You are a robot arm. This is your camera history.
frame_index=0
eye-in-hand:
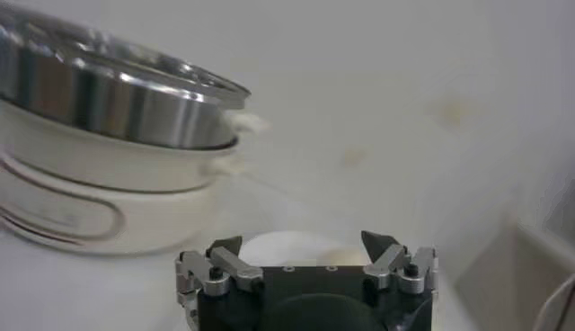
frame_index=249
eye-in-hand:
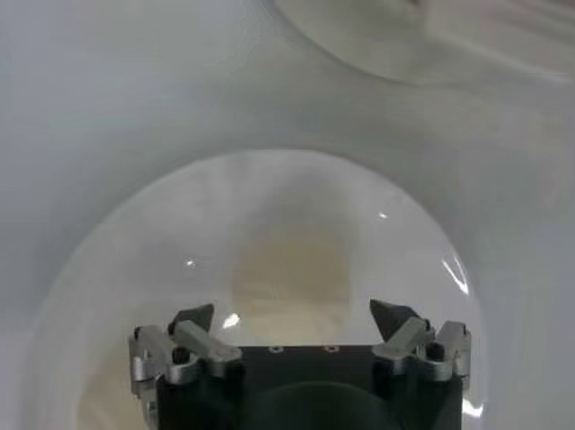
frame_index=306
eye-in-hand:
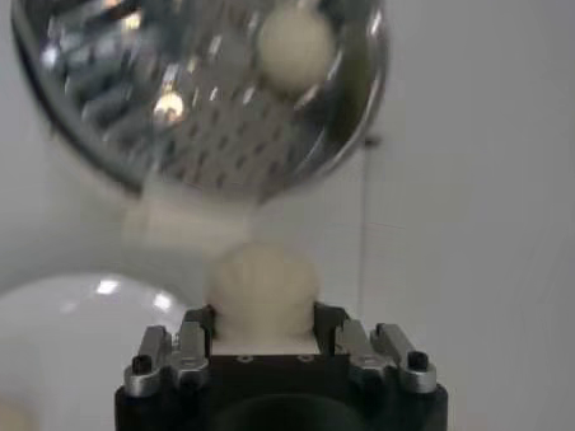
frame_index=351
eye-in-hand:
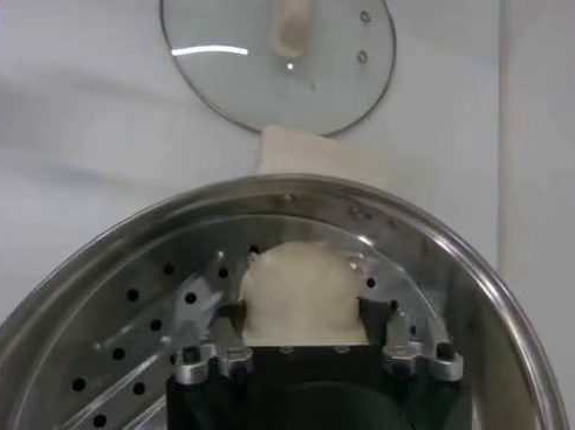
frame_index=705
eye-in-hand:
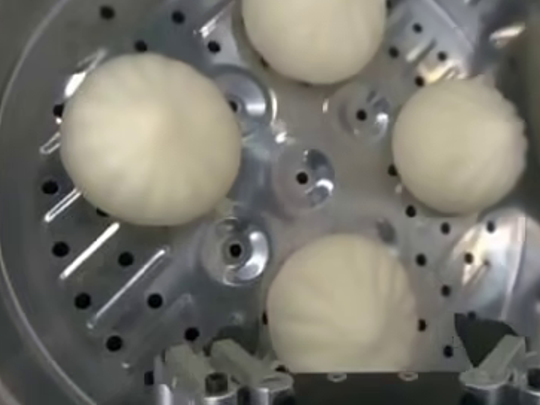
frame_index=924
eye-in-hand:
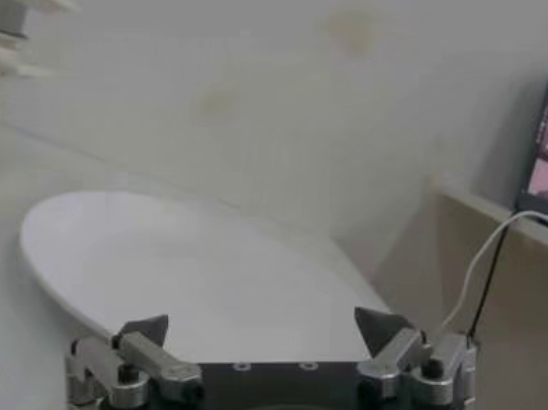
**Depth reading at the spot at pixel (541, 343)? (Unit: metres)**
0.932

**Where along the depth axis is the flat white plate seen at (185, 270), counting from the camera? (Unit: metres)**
0.422

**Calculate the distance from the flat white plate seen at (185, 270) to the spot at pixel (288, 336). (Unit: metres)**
0.114

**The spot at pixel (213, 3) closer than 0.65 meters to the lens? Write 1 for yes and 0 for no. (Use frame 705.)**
1

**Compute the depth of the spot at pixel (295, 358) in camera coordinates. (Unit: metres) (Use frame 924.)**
0.342

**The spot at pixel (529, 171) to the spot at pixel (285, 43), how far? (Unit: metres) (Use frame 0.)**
0.583

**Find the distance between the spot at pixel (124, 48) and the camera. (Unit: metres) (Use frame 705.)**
0.252

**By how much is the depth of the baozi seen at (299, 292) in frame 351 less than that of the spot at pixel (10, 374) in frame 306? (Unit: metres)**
0.147

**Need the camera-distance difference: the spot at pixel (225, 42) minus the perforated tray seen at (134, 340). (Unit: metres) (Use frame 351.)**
0.206

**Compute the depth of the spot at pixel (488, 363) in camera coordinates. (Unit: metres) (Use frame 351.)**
0.228

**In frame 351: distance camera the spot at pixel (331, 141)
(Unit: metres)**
0.447

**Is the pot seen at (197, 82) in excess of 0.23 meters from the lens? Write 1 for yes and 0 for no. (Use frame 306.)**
1

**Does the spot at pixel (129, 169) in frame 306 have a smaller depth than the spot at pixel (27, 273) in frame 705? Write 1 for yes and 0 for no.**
0

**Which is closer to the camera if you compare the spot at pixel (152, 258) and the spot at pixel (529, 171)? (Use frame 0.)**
spot at pixel (152, 258)

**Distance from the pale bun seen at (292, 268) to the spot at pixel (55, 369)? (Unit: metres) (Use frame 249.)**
0.155

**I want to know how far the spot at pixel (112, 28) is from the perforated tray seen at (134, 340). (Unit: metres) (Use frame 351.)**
0.336

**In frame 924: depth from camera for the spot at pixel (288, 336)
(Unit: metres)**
0.374

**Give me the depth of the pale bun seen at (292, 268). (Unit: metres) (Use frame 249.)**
0.267

